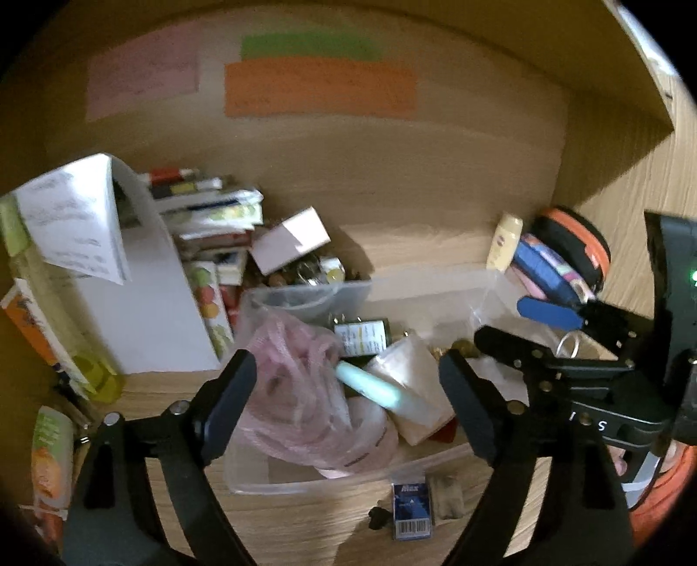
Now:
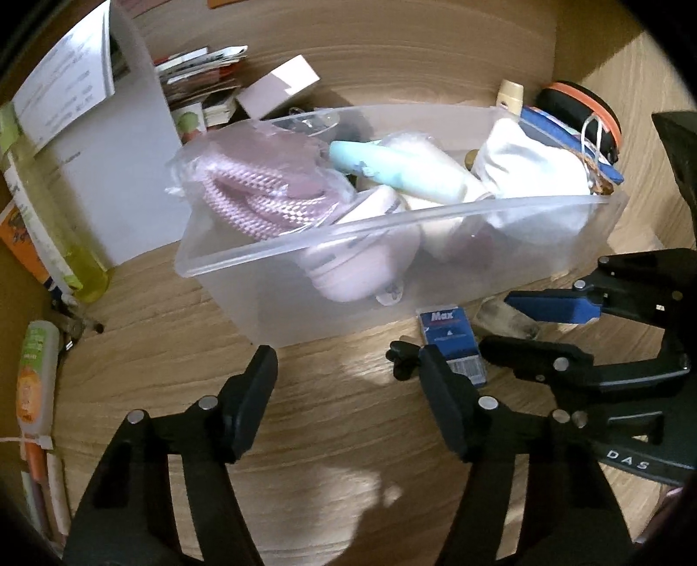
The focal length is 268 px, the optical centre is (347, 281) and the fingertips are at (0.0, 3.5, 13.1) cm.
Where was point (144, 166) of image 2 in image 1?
[160, 311]
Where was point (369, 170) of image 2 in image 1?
[366, 394]
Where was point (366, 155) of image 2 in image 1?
[365, 384]
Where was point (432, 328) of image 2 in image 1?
[400, 496]
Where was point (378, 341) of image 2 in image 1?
[358, 500]
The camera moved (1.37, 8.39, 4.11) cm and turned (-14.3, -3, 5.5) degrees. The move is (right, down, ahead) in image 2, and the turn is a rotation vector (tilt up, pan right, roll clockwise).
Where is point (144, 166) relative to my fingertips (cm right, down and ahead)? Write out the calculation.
In image 1: (160, 311)
Lens distortion: too large to triangulate
Depth ≈ 15.0 cm
Right of the camera ≈ -16.0 cm
Down from the camera ≈ -9.0 cm
Offset = (right, down, depth) - fingertips = (-16.0, -9.0, 15.0) - (0.0, 3.5, 13.1) = (-16.0, -12.5, 1.9) cm
Between the fingers? no
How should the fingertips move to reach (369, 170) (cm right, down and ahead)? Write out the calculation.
In image 1: (366, 394)
Lens distortion: too large to triangulate
Depth ≈ 12.5 cm
Right of the camera ≈ 1.1 cm
Down from the camera ≈ -5.5 cm
Offset = (right, down, depth) - fingertips = (1.1, -5.5, 12.5) - (0.0, 3.5, 13.1) = (1.1, -9.0, -0.6) cm
Between the fingers? no
